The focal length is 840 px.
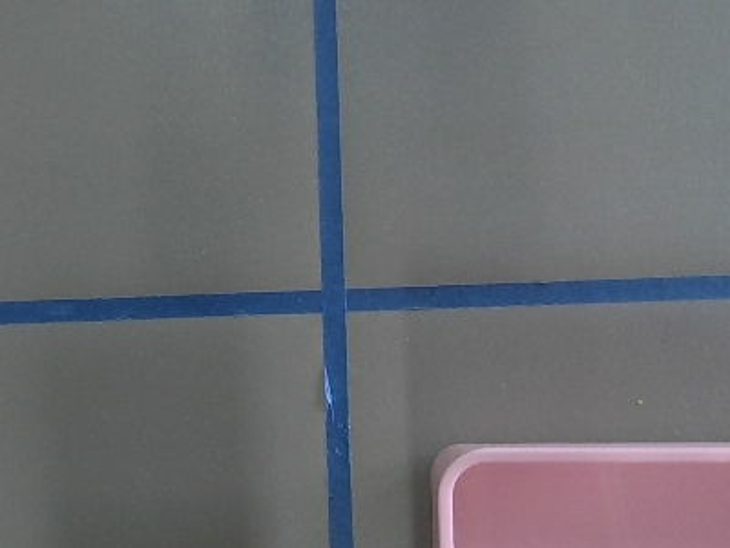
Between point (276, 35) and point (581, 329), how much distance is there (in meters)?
0.185

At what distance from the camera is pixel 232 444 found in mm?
361

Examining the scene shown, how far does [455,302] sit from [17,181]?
20.2 centimetres

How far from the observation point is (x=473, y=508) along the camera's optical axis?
35.9 cm

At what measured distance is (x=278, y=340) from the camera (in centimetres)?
36.6

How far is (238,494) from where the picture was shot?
1.179 ft

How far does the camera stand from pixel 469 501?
1.178ft

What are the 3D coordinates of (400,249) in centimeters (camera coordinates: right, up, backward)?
(1.5, 1.1, -37.2)

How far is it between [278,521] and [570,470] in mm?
125

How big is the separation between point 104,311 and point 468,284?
160 millimetres

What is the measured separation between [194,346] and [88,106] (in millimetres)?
118

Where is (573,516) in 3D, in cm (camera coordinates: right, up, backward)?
(8.6, -10.0, -35.9)

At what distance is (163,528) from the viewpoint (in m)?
0.357

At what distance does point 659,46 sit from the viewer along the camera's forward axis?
1.260ft

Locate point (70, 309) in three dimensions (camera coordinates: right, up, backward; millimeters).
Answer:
(-130, -16, -363)

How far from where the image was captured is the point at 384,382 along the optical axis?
0.366m

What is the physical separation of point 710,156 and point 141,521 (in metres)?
0.292

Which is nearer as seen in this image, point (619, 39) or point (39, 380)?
point (39, 380)

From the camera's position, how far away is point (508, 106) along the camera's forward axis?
0.379 m
